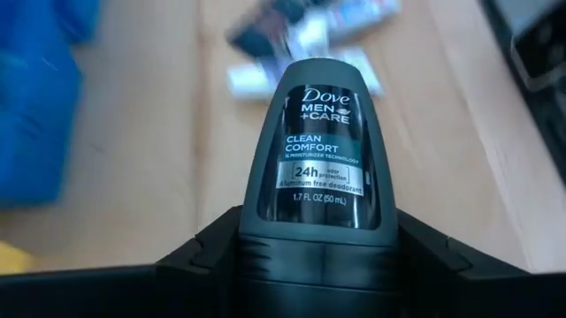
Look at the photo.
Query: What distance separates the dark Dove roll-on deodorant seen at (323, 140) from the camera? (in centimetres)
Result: 8.0 cm
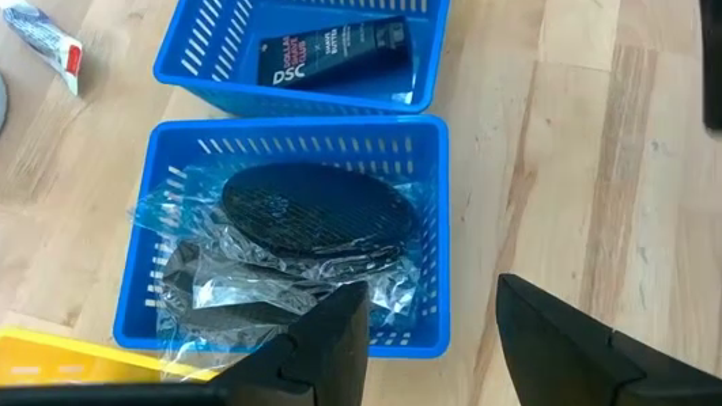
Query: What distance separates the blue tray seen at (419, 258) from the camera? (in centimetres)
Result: 20.5 cm
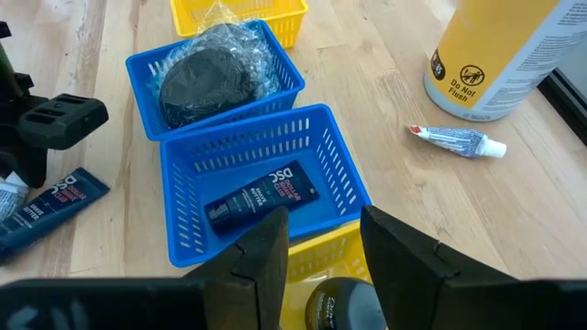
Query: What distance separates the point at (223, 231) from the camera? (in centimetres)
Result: 26.3 cm
